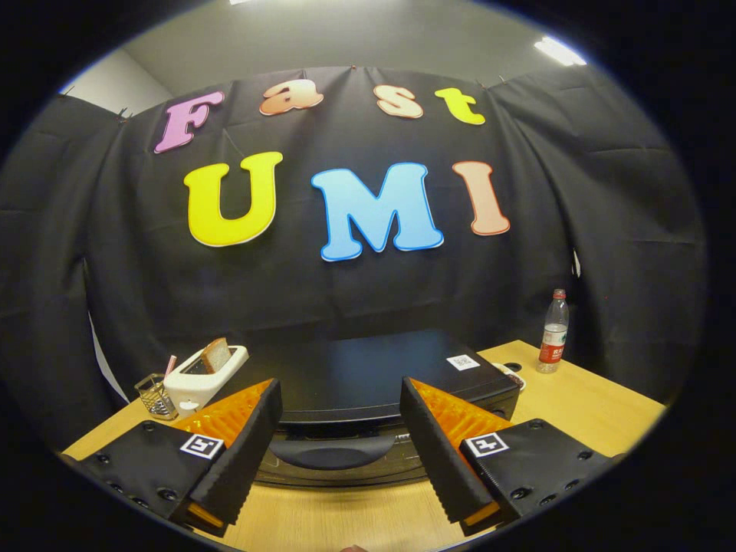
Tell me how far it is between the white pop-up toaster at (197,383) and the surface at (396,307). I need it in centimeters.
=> 53.5 centimeters.
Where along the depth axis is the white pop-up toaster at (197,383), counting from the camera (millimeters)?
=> 284 millimeters.
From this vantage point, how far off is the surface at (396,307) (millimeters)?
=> 690 millimeters.
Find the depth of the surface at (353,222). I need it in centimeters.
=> 69.0 centimeters.
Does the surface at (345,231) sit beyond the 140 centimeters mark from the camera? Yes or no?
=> No.
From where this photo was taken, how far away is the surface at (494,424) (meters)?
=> 0.079 meters.
